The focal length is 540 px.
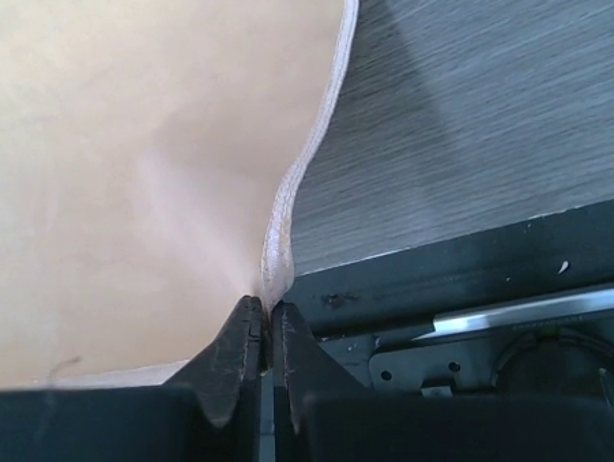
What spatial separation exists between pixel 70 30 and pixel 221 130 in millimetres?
125

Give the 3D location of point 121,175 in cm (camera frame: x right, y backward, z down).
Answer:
(-12.5, -35.3, -3.7)

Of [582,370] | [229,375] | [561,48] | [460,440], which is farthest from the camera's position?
[561,48]

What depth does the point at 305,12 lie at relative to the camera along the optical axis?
0.943ft

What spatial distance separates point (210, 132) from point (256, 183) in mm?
43

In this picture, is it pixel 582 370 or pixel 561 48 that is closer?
pixel 582 370

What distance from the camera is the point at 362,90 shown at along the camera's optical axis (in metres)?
0.287

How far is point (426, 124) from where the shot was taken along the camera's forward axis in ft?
0.915

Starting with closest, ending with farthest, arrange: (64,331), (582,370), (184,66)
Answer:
1. (582,370)
2. (184,66)
3. (64,331)

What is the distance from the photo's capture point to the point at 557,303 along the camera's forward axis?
27.6 cm

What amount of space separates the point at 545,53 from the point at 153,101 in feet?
0.729

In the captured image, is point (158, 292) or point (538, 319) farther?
point (158, 292)

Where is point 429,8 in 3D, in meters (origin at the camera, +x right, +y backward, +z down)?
(0.060, -0.265, -0.108)

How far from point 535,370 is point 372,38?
0.178 m

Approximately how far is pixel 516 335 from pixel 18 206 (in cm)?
34.9

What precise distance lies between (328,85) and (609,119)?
0.136m

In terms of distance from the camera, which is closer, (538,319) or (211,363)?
(211,363)

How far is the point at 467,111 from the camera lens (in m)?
0.271

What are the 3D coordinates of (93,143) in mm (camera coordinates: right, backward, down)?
(-145, -355, -59)

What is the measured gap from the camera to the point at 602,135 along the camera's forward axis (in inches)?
9.91

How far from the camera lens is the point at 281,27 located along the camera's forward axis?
294 mm

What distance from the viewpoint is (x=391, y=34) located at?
275 millimetres

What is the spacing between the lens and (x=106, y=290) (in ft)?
1.217
